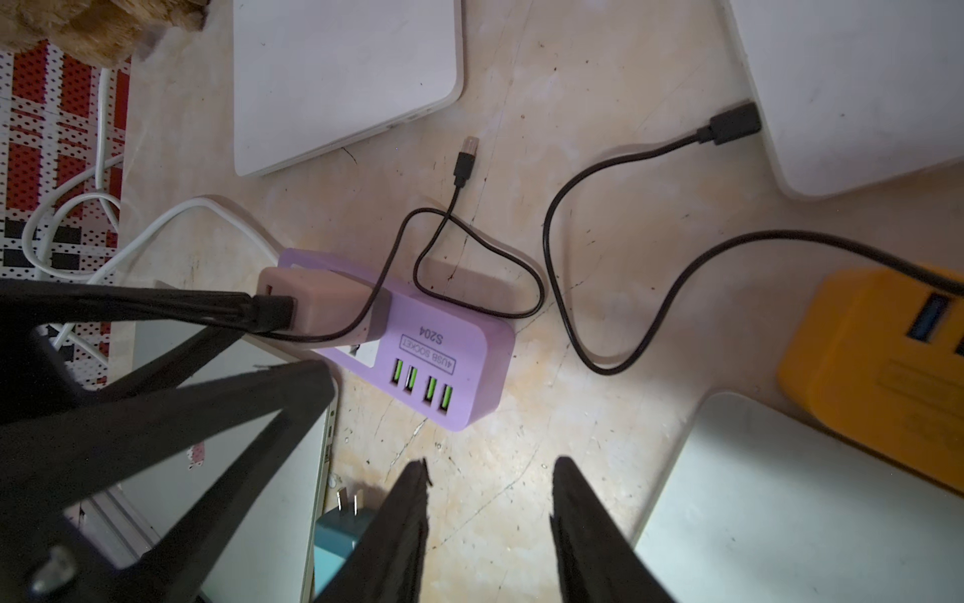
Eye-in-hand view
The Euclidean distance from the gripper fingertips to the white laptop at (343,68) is 9.5 in.
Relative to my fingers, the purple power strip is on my left.
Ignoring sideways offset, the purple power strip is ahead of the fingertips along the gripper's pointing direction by 2.8 in.
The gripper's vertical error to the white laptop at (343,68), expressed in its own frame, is 4.5 in up.
